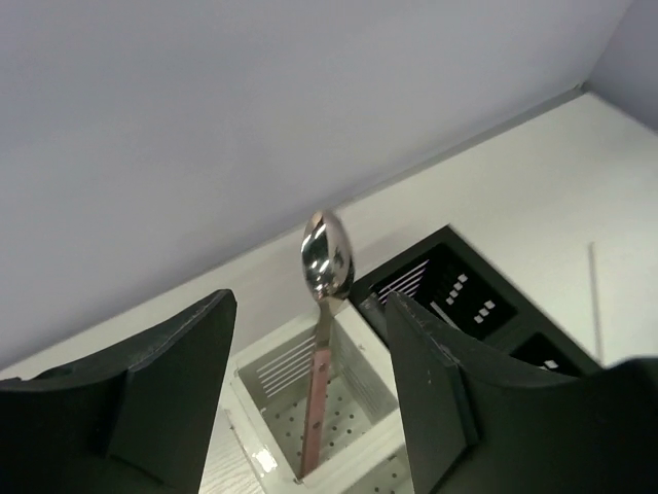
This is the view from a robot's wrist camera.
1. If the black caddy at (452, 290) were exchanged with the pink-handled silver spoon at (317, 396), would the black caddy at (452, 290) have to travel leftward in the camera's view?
yes
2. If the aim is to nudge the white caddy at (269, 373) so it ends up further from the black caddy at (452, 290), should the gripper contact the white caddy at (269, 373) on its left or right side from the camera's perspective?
right
